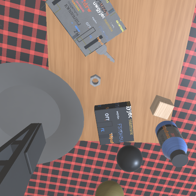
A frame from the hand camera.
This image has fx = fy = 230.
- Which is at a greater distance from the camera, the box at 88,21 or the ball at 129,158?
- The ball.
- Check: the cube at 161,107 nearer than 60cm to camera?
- Yes.
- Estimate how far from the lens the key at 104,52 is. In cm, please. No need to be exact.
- 42cm.
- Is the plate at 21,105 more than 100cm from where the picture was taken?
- No.
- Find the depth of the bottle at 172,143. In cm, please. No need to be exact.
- 42cm.
